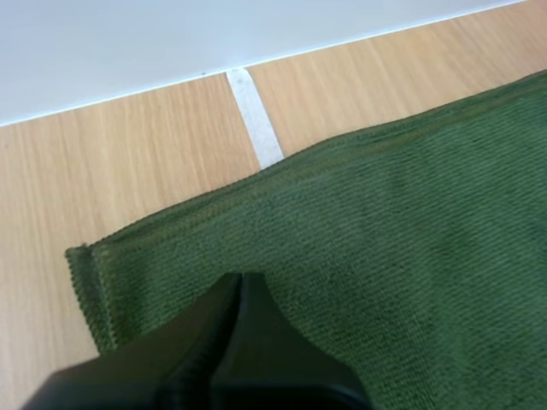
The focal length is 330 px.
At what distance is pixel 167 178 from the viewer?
0.486 ft

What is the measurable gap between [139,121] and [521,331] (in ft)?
0.617

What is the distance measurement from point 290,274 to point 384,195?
5.4 centimetres

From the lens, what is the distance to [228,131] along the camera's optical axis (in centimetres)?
15.7

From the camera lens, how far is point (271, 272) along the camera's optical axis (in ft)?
0.444

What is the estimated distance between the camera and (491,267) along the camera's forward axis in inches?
5.50

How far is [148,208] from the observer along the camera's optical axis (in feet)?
0.471

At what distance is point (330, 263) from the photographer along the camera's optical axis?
137 mm

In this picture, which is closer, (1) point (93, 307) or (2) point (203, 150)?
(1) point (93, 307)

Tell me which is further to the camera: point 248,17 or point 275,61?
point 275,61

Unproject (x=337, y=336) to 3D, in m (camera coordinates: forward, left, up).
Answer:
(0.132, -0.023, -0.053)

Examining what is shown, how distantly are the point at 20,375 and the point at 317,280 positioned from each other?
117 millimetres

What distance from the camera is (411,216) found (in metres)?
0.144

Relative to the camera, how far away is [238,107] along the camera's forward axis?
6.32 inches

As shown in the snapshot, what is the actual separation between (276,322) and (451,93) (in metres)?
0.152

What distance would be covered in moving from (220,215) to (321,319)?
6.0cm

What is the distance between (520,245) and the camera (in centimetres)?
14.3

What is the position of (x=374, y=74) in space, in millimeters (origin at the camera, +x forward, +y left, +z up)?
(171, -49, 66)

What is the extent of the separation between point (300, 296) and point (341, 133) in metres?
0.079

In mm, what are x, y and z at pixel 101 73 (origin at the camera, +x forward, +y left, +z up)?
(144, 78, 56)
